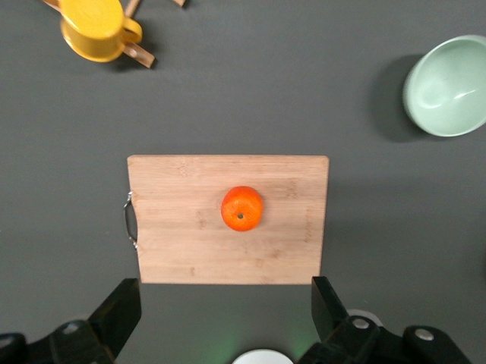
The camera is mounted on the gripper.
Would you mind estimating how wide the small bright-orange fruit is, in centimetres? roughly 6.6 cm
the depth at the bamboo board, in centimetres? roughly 51.7 cm
